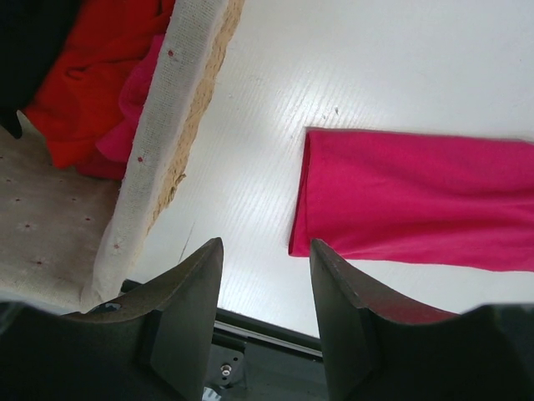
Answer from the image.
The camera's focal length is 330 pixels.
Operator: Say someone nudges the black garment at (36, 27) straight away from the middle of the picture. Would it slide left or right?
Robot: Left.
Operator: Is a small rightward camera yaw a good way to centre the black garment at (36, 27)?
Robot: No.
